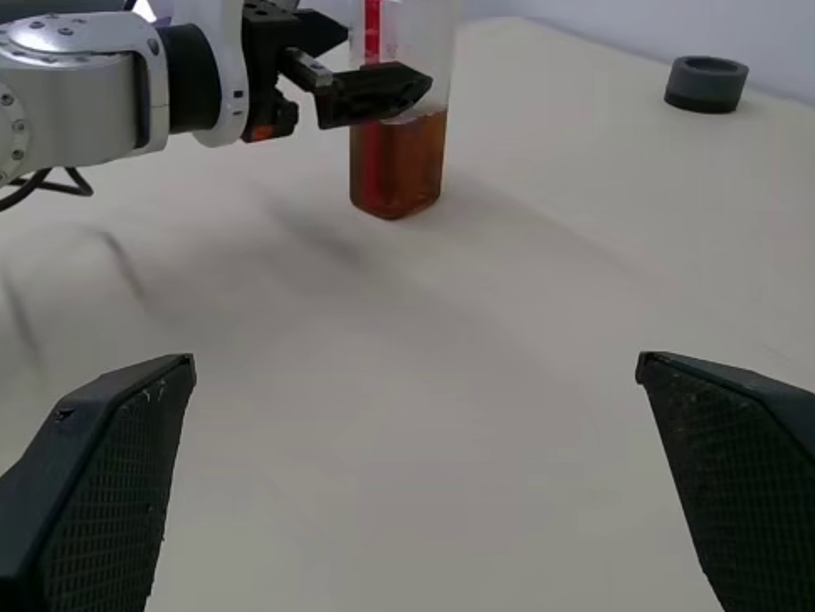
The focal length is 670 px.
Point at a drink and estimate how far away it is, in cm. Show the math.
Location: (399, 160)
Edges: (399, 125), (399, 217)
Apparent size = 217 - 125 = 92 px
Real size ≈ 5.7 cm
Distance from the camera = focal length * real size / apparent size = 670 * 5.7 / 92 = 41.5 cm
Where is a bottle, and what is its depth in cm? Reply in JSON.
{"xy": [405, 14], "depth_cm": 34.5}
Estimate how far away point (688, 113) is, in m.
0.563
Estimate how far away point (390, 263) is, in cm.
38.4
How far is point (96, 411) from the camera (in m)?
0.074
